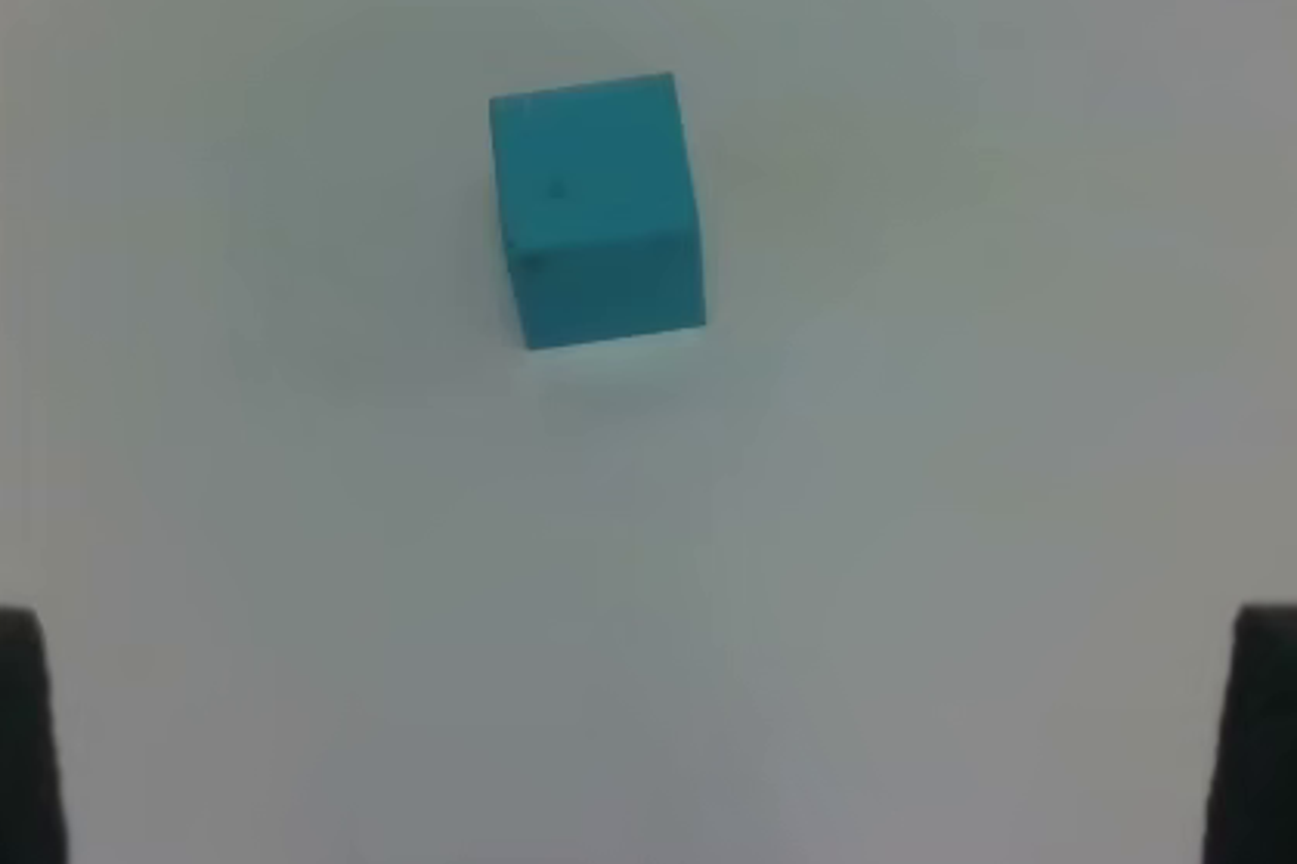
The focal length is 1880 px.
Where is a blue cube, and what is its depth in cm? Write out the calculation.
Position in the image: (598, 209)
Endpoints: (579, 88), (615, 339)
Size in pixels = √((615 - 579)² + (339 - 88)²) = 254 px
Actual size ≈ 5.2 cm
Distance from the camera = focal length · actual size / size in pixels = 1880 · 5.2 / 254 = 38.5 cm
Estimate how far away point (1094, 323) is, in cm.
38.4
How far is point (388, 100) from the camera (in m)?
0.43
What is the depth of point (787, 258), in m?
0.40
